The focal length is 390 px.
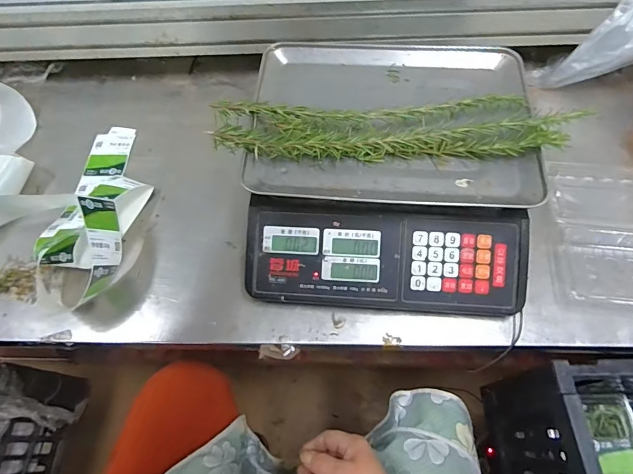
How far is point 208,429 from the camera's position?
19.54 inches

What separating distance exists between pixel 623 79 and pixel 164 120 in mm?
739

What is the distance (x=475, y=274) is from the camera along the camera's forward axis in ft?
1.449

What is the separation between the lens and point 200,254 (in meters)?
0.519

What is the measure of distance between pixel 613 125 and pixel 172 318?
675mm

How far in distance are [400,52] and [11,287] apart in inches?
23.10

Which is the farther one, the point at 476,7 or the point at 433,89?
the point at 476,7

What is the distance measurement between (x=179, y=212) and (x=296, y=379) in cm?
54.3

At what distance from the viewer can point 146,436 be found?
1.602ft

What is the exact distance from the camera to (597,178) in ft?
1.767

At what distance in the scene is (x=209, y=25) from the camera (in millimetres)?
604

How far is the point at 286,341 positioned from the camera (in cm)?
46.1

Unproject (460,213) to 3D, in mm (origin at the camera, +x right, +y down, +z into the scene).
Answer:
(161, -27, 440)

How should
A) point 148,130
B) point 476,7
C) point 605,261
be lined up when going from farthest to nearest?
point 148,130 → point 476,7 → point 605,261

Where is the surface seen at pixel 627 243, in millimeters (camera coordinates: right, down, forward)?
(389, 8, 494)

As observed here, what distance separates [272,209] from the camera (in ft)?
1.495

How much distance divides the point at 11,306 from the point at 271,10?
0.528 m

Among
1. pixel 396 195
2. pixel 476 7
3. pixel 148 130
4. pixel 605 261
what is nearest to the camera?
pixel 396 195

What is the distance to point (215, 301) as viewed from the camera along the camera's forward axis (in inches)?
19.23

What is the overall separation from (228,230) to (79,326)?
21.3 centimetres

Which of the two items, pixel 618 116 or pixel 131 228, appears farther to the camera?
pixel 618 116

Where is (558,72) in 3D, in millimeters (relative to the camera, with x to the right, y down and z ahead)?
(369, -251, 603)

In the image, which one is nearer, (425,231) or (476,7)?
(425,231)
